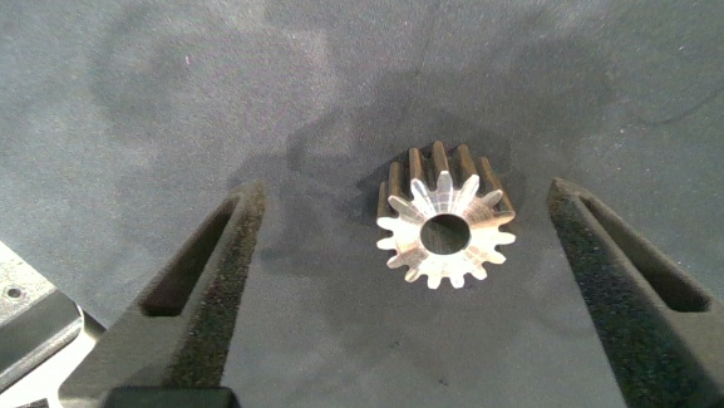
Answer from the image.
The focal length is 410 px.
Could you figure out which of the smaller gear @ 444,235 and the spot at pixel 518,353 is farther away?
It's the spot at pixel 518,353.
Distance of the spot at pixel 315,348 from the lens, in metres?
It's roughly 0.187 m from the lens.
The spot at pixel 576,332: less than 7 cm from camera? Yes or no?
no
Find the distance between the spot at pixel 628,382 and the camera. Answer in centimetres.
Somewhere near 8.5 cm.
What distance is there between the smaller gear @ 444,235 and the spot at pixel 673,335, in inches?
The distance is about 2.6 in.
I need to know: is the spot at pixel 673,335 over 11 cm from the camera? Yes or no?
no
